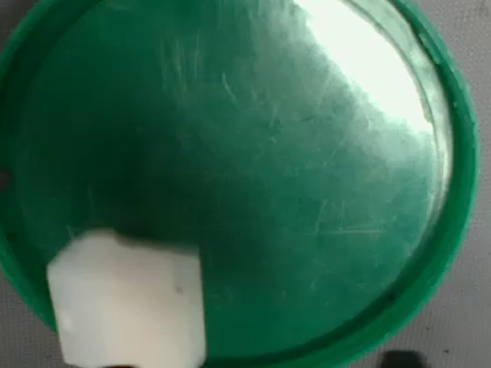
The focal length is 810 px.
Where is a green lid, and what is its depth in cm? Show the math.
Pixel: (232, 145)
Edge pixels: (1, 54), (456, 253)
Apparent size = √((456 - 1)² + (253 - 54)²) = 497 px
Real size ≈ 8.8 cm
Depth = focal length · real size / apparent size = 810 · 8.8 / 497 = 14.3 cm
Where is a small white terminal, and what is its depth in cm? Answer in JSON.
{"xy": [127, 311], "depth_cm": 13.6}
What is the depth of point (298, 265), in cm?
15.3
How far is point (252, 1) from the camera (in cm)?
13.3
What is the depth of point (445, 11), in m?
0.14
